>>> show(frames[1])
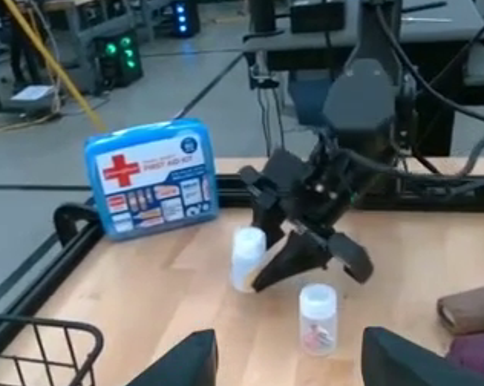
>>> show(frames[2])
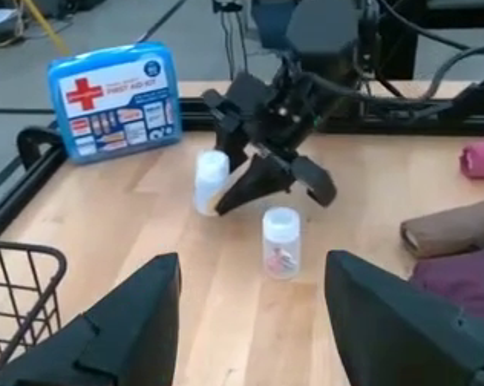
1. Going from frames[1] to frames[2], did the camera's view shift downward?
Yes
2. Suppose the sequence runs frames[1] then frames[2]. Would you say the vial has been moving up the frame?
Yes
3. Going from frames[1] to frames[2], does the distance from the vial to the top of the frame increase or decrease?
Decrease
